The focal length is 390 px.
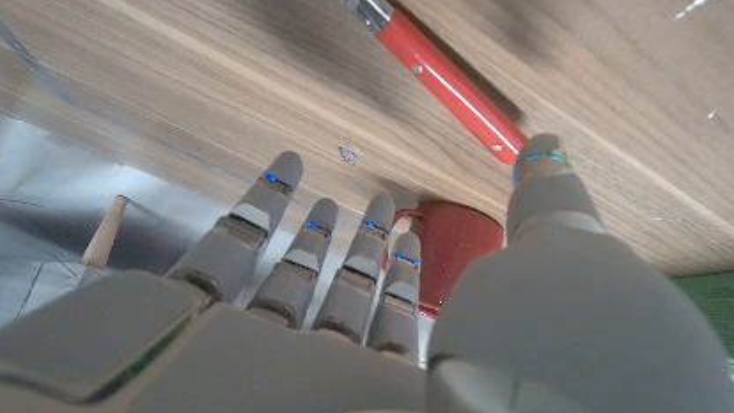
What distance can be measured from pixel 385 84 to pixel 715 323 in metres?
0.255

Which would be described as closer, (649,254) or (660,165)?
(660,165)

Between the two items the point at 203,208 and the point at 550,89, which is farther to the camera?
the point at 203,208

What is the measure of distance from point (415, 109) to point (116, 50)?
0.218m

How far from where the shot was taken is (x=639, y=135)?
0.167m

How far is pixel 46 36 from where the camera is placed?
317 millimetres

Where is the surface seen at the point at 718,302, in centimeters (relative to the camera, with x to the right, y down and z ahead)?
(23.4, 5.9, 23.9)

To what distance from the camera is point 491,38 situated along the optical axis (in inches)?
6.02

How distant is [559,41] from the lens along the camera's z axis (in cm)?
14.2

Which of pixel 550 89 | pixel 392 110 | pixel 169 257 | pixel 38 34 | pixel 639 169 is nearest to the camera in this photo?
pixel 550 89

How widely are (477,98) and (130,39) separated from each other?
0.746ft

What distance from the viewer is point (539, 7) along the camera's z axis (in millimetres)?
133

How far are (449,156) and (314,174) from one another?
163 millimetres

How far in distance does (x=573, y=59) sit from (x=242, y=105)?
0.739ft

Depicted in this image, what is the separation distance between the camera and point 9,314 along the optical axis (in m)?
0.627

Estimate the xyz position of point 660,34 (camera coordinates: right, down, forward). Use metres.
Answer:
(0.095, -0.051, 0.124)

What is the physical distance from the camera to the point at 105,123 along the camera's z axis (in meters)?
0.491

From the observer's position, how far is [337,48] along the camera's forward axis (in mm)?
197

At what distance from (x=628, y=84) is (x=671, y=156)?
5.2 centimetres

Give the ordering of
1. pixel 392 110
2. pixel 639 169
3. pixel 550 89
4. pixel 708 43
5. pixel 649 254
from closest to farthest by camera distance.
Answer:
pixel 708 43, pixel 550 89, pixel 639 169, pixel 392 110, pixel 649 254

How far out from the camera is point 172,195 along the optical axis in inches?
28.48

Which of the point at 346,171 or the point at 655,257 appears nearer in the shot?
the point at 655,257

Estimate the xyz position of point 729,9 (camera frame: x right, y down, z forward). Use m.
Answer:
(0.104, -0.052, 0.109)
